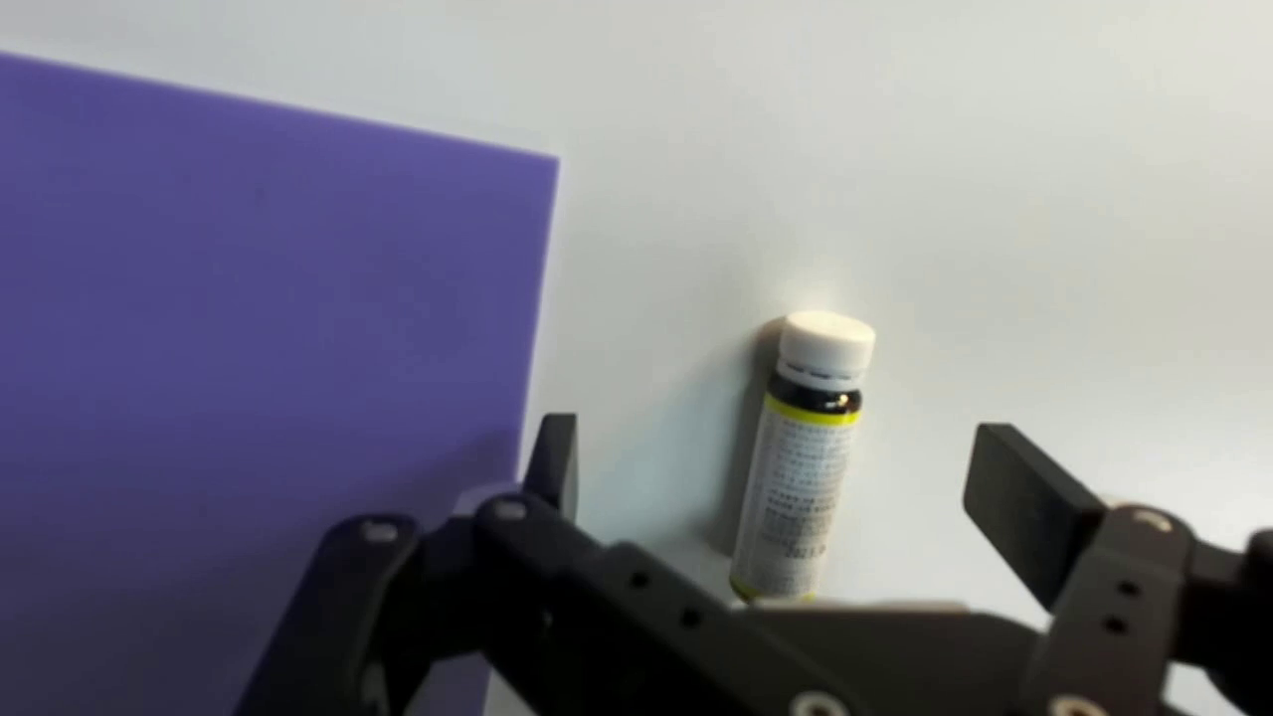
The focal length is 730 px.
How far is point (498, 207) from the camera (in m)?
0.16
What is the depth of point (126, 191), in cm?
13.9
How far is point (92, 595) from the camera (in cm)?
16.6
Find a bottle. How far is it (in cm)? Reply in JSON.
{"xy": [811, 409], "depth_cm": 18.2}
